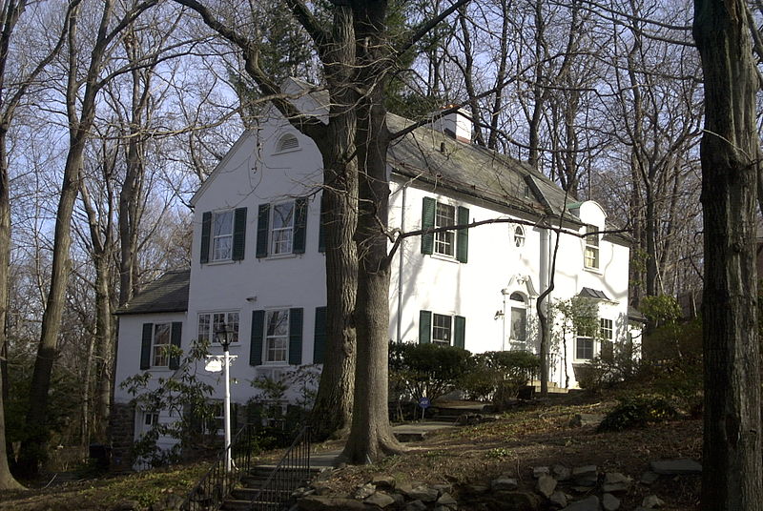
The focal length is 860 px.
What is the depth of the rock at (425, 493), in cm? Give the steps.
Endpoints: (408, 492), (437, 498)
True size ≈ 32.3 cm
Size in pixels = √((437 - 408)² + (498 - 492)²) = 30 px
Depth = focal length × true size / size in pixels = 860 × 32.3 / 30 = 925.9 cm
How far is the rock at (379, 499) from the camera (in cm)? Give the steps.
Endpoints: (368, 496), (393, 504)
True size ≈ 28.4 cm
Size in pixels = √((393 - 368)² + (504 - 496)²) = 26 px
Depth = focal length × true size / size in pixels = 860 × 28.4 / 26 = 939.4 cm
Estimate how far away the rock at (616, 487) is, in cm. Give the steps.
Endpoints: (602, 489), (630, 486)
True size ≈ 28.8 cm
Size in pixels = √((630 - 602)² + (489 - 486)²) = 28 px
Depth = focal length × true size / size in pixels = 860 × 28.8 / 28 = 884.6 cm
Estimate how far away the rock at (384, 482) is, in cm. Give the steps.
Endpoints: (371, 481), (395, 483)
True size ≈ 27.1 cm
Size in pixels = √((395 - 371)² + (483 - 481)²) = 24 px
Depth = focal length × true size / size in pixels = 860 × 27.1 / 24 = 971.1 cm
